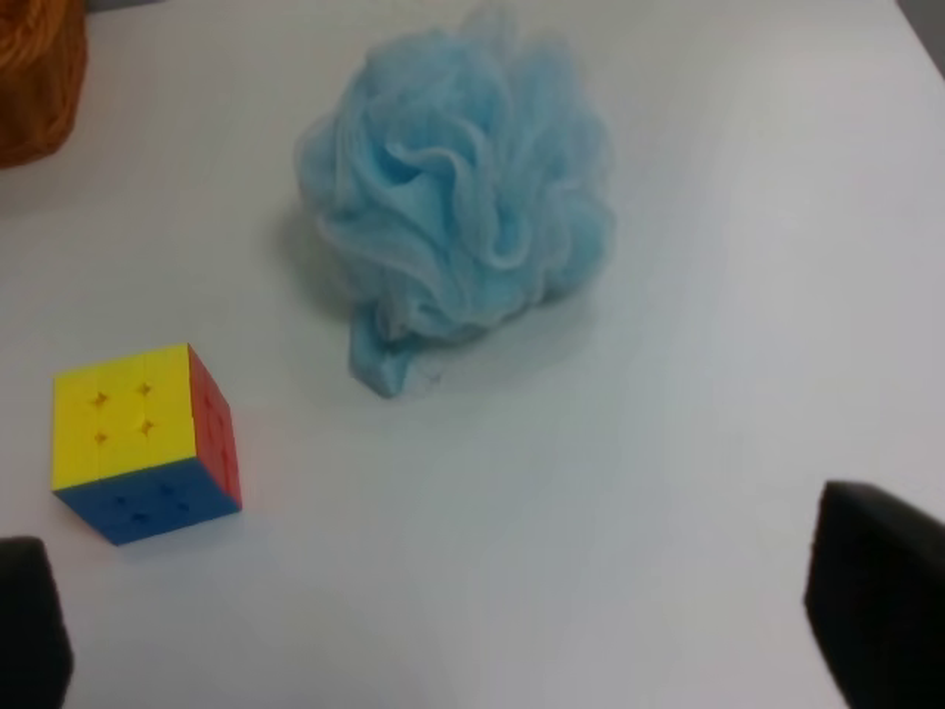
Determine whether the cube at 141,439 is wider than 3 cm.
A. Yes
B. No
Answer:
A
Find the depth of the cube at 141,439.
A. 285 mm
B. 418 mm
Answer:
A
